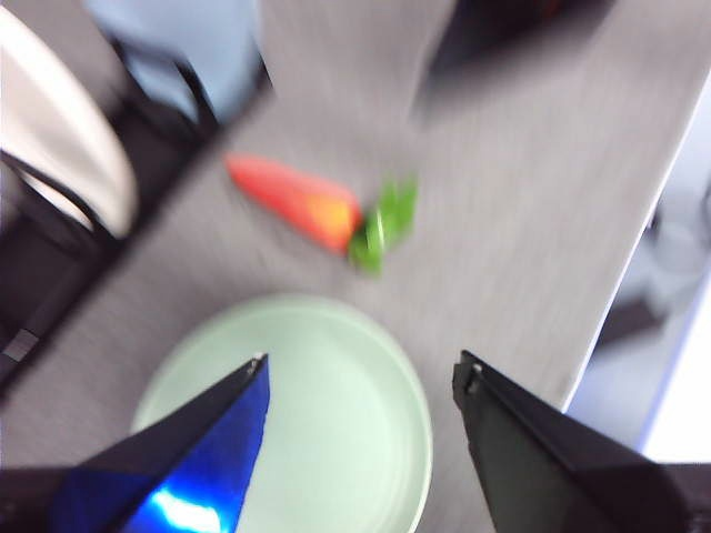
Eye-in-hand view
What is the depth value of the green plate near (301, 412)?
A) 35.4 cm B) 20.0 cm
A)
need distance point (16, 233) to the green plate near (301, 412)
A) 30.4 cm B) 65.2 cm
A)
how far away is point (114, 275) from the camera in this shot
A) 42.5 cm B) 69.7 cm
A)
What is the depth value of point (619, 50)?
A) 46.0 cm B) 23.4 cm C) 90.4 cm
A)
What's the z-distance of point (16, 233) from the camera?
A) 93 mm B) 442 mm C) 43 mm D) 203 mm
B)
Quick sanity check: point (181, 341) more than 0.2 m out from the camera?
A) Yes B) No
A)
